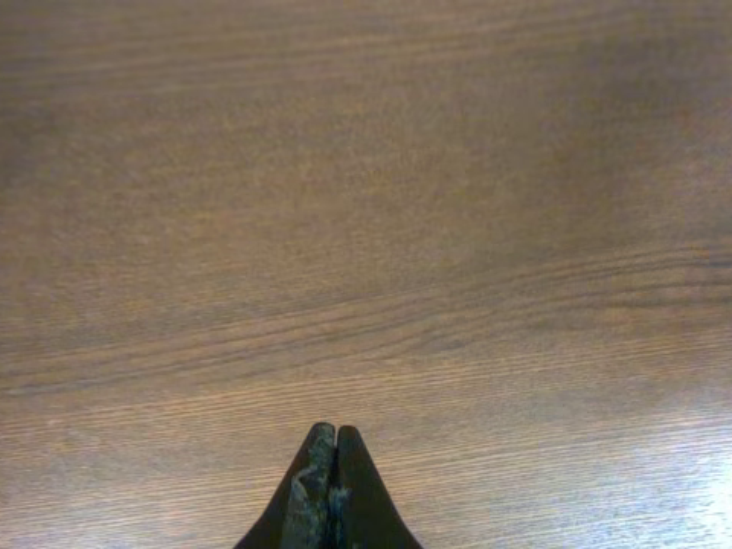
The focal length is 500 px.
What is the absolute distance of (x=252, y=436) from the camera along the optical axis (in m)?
0.276

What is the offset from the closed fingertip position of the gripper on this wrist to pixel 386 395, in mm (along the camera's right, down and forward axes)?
(17, 35, 187)

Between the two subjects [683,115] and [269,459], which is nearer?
[269,459]

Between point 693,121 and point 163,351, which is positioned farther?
point 693,121

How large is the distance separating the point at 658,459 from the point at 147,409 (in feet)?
0.959

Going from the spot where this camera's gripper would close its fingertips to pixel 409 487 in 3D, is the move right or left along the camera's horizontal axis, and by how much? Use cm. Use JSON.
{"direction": "right", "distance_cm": 2.9}

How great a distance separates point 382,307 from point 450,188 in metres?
0.081

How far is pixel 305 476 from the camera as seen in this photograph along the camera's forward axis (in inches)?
2.80

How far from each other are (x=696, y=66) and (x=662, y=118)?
1.56 inches

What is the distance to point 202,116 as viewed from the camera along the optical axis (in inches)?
11.40

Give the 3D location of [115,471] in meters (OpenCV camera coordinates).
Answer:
(-0.141, 0.111, 0.270)

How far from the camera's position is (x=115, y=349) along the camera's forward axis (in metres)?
0.276

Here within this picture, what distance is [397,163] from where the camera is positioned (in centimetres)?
29.3

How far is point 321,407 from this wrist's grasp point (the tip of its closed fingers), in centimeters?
19.0

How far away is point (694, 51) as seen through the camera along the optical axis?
0.309m

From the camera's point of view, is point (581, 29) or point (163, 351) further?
point (581, 29)

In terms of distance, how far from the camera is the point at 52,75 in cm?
28.7

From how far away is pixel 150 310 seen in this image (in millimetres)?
279

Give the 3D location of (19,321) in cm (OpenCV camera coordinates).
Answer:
(-20.0, 2.7, 27.4)

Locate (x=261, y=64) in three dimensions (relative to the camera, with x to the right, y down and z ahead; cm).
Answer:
(-6.3, -12.6, 29.4)

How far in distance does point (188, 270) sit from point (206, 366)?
0.056 meters

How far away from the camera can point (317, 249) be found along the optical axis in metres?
0.287

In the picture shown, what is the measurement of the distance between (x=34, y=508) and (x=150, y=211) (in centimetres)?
17.9

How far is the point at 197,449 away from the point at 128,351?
0.068m

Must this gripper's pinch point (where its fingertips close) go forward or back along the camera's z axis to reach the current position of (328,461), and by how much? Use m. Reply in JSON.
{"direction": "back", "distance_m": 0.019}
